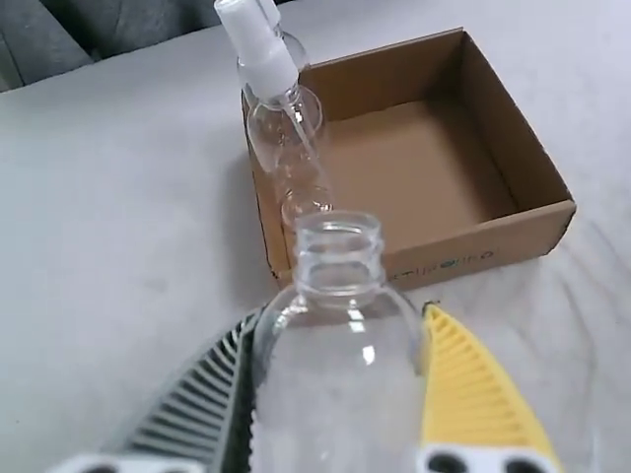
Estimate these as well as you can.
Give me the depth of point (536, 45). Measure in inches. Answer in JSON. Answer: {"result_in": 13.8}
How far from the camera would you say point (110, 413) is? Measure in inches. Answer in JSON. Answer: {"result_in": 9.6}
Is point (10, 61) more in the foreground than point (125, 146)? Answer in JSON. Answer: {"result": false}
Point (339, 23) is less than 40 inches from camera, true? Answer in JSON. Answer: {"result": true}
distance from camera to point (220, 318)? Measure in inches. Answer in JSON. Answer: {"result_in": 10.5}
